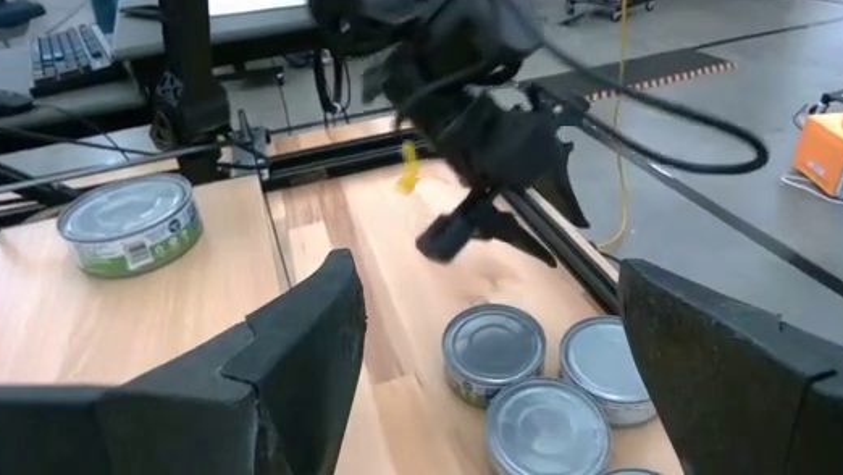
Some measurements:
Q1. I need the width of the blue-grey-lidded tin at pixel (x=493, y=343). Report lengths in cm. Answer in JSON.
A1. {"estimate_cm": 8.9}

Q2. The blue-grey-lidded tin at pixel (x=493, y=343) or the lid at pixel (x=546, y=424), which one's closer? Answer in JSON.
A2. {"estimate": "lid"}

